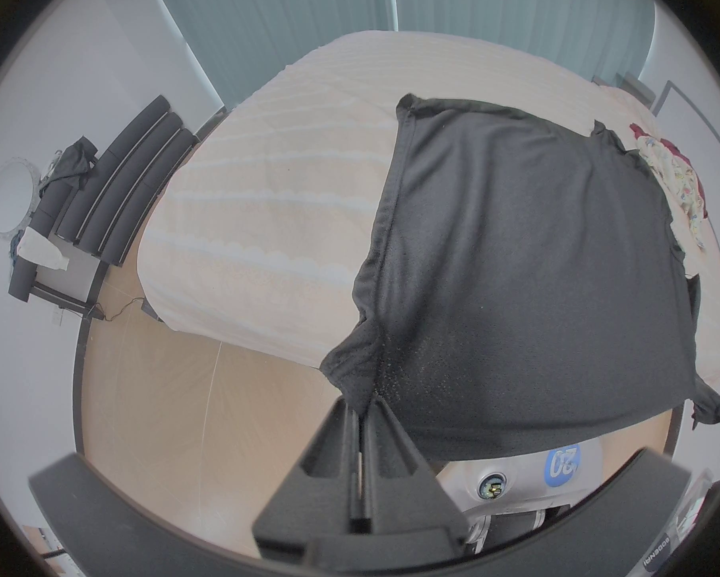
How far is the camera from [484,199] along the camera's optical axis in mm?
172

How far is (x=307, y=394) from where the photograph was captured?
0.541 meters

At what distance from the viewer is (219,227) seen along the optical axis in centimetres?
21.1

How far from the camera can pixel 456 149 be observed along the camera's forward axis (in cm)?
20.3

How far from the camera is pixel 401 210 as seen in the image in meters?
0.181

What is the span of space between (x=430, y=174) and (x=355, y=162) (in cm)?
8.7

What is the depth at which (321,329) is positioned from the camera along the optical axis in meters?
0.168

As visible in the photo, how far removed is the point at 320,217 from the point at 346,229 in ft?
0.099

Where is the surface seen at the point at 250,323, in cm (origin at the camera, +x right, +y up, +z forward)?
(-11.2, -3.6, 19.7)

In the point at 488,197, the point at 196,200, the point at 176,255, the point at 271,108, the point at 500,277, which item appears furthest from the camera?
the point at 271,108

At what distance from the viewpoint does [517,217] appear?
0.164 meters

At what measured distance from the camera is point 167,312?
0.274 m

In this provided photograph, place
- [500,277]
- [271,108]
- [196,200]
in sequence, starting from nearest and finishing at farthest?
[500,277], [196,200], [271,108]

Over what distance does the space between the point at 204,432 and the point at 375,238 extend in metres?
0.855

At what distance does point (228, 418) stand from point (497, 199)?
2.763 feet

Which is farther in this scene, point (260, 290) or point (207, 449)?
point (207, 449)

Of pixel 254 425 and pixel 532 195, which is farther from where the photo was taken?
pixel 254 425

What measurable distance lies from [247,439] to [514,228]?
0.801 m

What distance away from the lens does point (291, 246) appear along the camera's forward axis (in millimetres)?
187

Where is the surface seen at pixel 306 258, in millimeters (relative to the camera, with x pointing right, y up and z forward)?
(-47, 26, 180)

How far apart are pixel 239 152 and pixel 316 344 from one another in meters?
0.329

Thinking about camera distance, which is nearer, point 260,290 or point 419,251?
point 419,251

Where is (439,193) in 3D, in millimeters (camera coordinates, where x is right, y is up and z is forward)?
(76, 90, 180)
